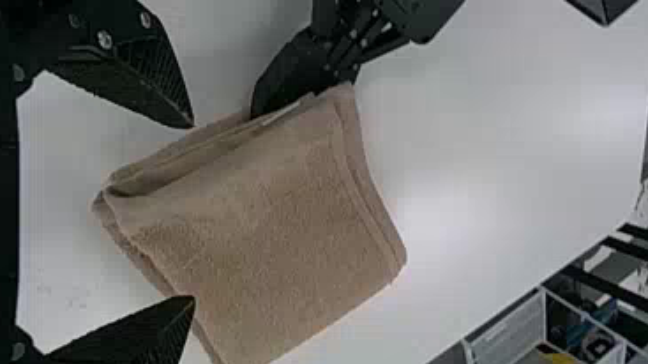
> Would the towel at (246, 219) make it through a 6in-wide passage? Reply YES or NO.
NO
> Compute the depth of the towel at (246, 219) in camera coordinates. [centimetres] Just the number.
29.1
